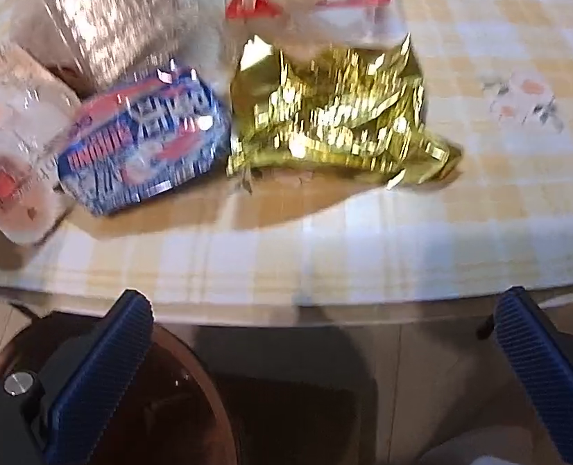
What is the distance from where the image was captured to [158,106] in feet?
0.86

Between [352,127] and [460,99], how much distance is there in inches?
3.43

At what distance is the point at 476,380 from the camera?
606mm

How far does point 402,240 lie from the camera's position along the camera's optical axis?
223 mm

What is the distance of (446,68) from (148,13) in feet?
0.73

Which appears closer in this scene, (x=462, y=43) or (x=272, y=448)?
(x=462, y=43)

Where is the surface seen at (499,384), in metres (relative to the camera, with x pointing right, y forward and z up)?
(0.331, 0.596, -0.256)

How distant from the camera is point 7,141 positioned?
257mm

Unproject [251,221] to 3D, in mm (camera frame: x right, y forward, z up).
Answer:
(-20, 243, 6)

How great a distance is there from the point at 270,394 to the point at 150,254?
0.46 m

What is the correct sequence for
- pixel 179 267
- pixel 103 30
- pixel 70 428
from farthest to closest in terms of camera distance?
pixel 103 30 > pixel 179 267 > pixel 70 428

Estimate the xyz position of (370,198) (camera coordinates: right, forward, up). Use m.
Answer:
(0.048, 0.240, 0.019)

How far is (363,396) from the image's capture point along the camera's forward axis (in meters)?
0.62

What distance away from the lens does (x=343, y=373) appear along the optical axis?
64.4 centimetres

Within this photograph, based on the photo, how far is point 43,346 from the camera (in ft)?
1.15

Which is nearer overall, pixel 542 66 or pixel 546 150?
pixel 546 150

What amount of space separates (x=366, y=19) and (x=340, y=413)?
20.95 inches

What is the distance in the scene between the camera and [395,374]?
634 millimetres

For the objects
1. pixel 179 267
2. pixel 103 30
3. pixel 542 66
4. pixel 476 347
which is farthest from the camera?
pixel 476 347

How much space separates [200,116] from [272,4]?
0.12 m

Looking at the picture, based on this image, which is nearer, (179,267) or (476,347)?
(179,267)

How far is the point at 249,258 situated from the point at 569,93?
26.3 cm

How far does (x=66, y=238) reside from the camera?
0.26 m
